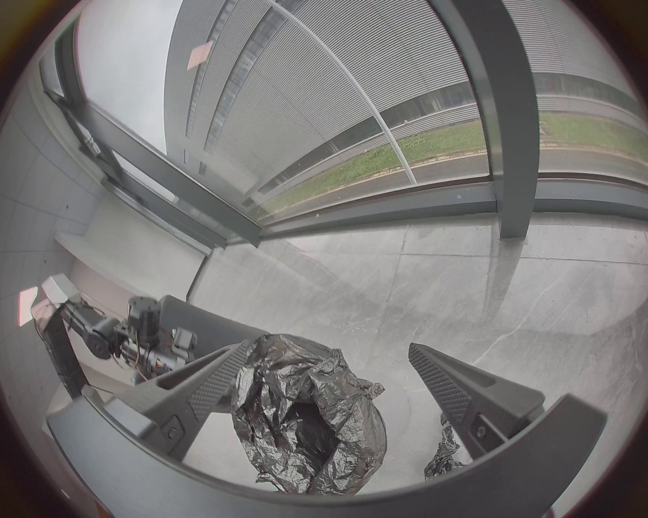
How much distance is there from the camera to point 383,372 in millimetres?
359

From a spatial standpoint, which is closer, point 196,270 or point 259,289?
point 259,289

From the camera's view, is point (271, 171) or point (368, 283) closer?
point (368, 283)

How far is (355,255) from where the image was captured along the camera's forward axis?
2.005 ft

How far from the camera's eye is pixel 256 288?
1.023 meters

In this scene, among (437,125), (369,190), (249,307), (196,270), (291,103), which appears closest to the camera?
(437,125)

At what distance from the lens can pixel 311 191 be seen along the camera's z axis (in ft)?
2.375

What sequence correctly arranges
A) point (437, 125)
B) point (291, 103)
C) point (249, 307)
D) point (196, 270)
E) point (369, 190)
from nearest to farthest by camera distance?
point (437, 125)
point (291, 103)
point (369, 190)
point (249, 307)
point (196, 270)

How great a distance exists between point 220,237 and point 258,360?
265.4cm

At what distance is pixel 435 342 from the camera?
12.57 inches

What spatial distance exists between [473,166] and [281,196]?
786 millimetres

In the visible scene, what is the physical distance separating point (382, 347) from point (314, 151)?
2.001 feet

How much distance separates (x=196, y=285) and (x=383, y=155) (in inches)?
152.06

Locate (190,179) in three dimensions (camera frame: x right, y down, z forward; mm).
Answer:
(-923, -549, 963)

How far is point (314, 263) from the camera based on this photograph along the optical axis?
747mm

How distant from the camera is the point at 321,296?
0.624m

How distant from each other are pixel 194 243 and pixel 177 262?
0.514 meters

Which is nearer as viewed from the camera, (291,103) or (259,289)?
(291,103)

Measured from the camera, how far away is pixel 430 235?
0.448 meters

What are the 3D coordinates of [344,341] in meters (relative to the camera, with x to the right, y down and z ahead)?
(0.060, 0.234, 0.474)

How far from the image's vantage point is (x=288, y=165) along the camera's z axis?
0.615m

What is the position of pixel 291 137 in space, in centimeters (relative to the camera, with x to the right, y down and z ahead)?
(-10.4, -39.5, 49.2)

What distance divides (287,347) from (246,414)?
0.158 m
